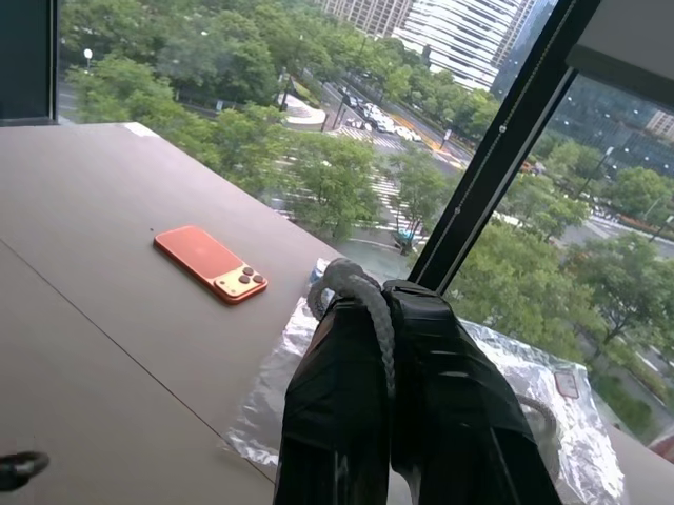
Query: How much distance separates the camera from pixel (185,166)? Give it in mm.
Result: 783 millimeters
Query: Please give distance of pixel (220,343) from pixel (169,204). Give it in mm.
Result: 301 millimeters
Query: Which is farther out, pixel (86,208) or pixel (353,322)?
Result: pixel (86,208)
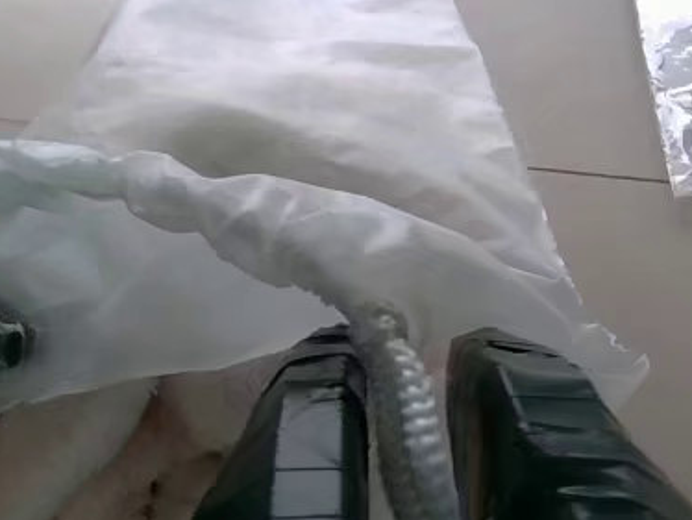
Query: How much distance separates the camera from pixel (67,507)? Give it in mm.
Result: 129 millimeters
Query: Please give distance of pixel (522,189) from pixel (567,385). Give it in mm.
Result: 94 millimeters
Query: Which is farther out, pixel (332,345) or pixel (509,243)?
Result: pixel (509,243)
